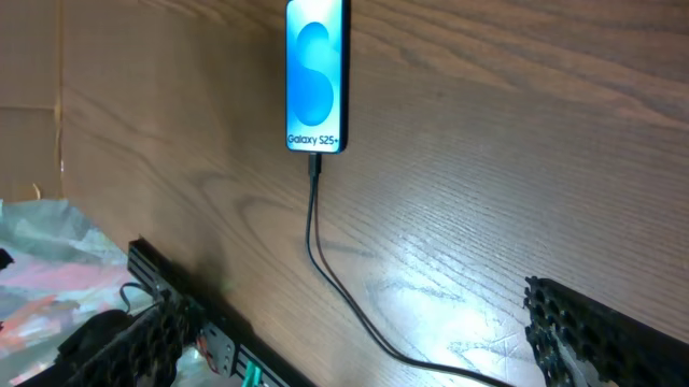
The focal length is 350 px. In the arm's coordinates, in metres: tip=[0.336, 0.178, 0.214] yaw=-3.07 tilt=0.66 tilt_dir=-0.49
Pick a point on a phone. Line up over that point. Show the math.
Phone: pixel (317, 114)
Where the gripper would land: (495, 213)
Offset right in the image ≈ -0.172 m
Offset up in the image ≈ 0.089 m
Image right, in the arm's axes = (cos(yaw), sin(yaw)) = (cos(-3.07), sin(-3.07)) = (-0.997, -0.072)
Image up, in the arm's axes = (-sin(yaw), cos(yaw)) = (0.072, -0.997)
Move = offset right × image right + offset up × image up = -0.172 × (-0.997, -0.072) + 0.089 × (0.072, -0.997) = (0.178, -0.076) m
Target = tip + move = (0.336, 0.178) + (0.178, -0.076) = (0.514, 0.102) m
Length of the move = √(0.178² + (-0.076)²) = 0.194 m
Lined up before the move (within 0.02 m)? 0.194 ≥ 0.02, so no
